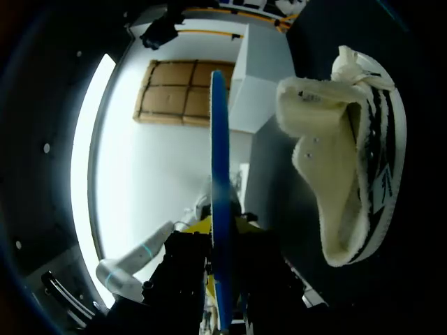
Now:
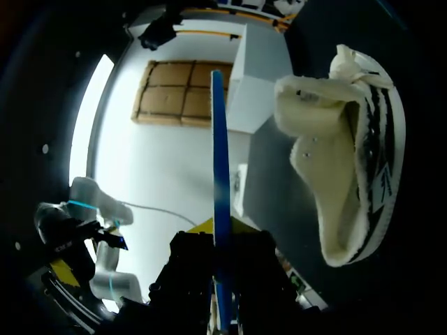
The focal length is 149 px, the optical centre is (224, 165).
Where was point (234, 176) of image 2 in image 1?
[235, 176]
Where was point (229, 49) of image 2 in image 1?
[231, 48]
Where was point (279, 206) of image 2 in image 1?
[280, 206]
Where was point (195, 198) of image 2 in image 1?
[196, 197]
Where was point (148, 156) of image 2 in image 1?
[149, 155]
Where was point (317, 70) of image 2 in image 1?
[319, 71]
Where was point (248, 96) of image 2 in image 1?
[250, 96]
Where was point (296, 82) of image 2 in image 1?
[298, 84]
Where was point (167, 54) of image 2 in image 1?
[169, 54]
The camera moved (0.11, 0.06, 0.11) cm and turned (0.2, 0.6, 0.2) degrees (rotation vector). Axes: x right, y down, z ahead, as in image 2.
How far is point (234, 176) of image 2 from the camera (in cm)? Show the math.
In image 1: (235, 176)
Lens distortion: small
Corrected for the turn = (235, 176) rotated by (-0.2, -0.6, -0.2) degrees = (233, 176)
Disparity in x = 233 − 234 = -1 px, too small to triangulate
Estimated depth ≈ 154.9 cm
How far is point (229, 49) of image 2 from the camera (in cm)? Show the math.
In image 1: (231, 48)
Lens distortion: too large to triangulate
Estimated depth ≈ 149.1 cm
